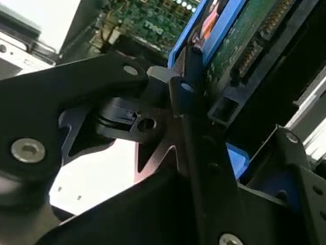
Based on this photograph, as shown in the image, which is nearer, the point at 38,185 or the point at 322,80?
the point at 38,185

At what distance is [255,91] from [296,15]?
2.9cm

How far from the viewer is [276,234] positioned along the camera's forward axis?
0.267 feet

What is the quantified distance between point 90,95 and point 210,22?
0.346 feet

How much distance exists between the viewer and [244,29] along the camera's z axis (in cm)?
12.6

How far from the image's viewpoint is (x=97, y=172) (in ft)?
2.075

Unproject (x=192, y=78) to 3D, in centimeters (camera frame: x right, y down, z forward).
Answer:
(1.2, -1.7, 13.4)

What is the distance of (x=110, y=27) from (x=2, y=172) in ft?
1.374

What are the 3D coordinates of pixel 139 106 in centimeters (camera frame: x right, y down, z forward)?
(-0.7, -0.5, 11.2)

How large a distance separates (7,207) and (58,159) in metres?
0.013

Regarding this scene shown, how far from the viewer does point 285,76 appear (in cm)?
11.7

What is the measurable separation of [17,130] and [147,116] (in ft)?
0.147

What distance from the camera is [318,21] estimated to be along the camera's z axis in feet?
0.349

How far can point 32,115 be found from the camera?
80 millimetres

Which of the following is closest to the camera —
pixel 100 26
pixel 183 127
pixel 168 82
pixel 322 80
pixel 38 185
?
pixel 38 185

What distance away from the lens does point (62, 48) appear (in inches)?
13.44

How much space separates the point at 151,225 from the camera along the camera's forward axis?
71 millimetres

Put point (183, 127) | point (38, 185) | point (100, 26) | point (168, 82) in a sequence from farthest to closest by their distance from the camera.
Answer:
1. point (100, 26)
2. point (168, 82)
3. point (183, 127)
4. point (38, 185)

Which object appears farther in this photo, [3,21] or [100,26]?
[100,26]

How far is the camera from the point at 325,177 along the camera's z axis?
11.5cm

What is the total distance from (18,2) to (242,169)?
0.278 metres

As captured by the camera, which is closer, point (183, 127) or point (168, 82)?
point (183, 127)

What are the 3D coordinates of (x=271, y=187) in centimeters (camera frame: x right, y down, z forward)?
(3.5, 2.1, 10.8)
